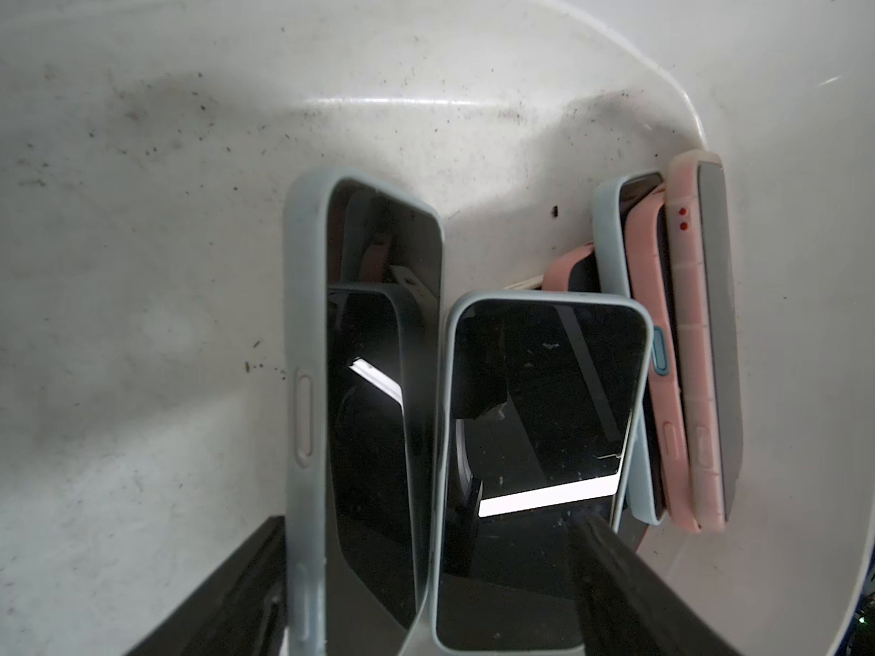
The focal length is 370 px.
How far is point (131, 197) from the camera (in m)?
0.105
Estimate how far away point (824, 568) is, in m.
0.181
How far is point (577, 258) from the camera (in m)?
0.144
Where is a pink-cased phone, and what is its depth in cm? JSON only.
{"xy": [643, 217], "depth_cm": 13.9}
